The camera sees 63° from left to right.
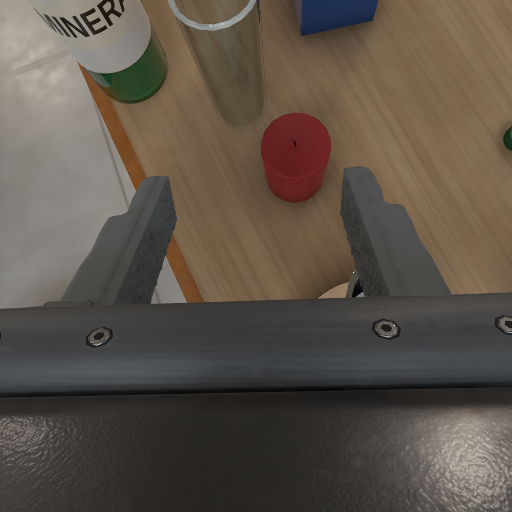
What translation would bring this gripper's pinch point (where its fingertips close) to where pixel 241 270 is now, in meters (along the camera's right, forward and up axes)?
(-0.017, 0.316, -0.041)

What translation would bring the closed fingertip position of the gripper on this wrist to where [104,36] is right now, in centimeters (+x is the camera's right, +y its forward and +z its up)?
(-14.6, 23.6, 18.7)

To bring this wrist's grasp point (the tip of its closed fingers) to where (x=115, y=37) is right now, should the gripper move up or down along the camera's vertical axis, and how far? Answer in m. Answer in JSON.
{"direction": "up", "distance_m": 0.190}

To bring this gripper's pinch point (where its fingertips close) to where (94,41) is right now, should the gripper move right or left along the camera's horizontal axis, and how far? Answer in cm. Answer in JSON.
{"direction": "left", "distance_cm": 15.6}

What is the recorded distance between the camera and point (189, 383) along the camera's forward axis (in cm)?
6.5

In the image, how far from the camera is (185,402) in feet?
0.202

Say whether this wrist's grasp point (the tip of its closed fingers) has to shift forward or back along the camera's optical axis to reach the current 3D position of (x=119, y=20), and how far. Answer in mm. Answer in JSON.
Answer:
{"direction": "forward", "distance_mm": 232}

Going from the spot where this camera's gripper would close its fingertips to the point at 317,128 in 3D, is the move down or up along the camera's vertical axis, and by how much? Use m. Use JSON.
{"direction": "up", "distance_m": 0.102}

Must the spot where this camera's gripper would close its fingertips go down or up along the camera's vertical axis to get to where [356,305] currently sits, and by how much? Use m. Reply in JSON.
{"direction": "down", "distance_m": 0.033}

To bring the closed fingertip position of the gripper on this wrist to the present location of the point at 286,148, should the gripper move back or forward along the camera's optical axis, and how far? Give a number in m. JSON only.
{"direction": "forward", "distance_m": 0.248}

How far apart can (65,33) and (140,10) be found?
0.081 metres

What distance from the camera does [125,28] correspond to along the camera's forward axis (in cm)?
40.7

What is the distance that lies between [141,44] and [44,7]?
0.338 ft

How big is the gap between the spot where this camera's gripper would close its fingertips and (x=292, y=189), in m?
0.280

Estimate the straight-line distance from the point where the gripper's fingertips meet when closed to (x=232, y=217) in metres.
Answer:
0.329

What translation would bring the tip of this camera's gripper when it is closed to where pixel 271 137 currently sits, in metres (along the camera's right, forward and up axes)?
(0.015, 0.250, 0.094)

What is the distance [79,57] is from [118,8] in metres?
0.076

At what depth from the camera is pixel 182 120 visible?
0.512 metres

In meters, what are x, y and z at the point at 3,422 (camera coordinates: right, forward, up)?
(-0.037, 0.060, -0.024)

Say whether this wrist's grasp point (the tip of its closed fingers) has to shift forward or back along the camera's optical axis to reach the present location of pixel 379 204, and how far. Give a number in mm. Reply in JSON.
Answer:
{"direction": "back", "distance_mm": 33}
